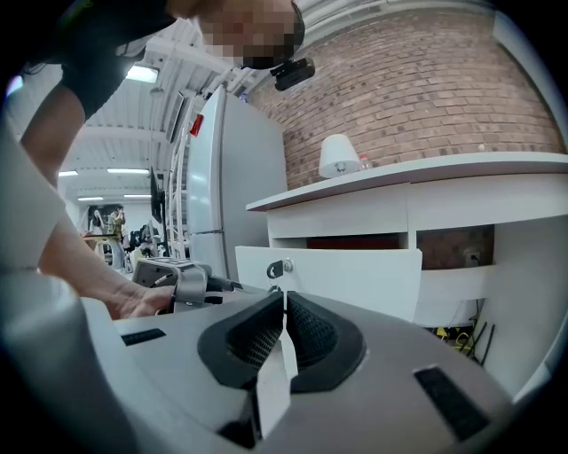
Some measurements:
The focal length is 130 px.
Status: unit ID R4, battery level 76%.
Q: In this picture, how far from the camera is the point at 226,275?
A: 529 mm
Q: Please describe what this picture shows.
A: The picture shows a wide-angle view from a gripper in front of a white desk with an open drawer, with a person leaning in at the left, a tall refrigerator and a brick wall behind.
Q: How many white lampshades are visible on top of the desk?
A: There is one white lampshade on the desk.
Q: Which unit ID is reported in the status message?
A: The unit ID is R4.
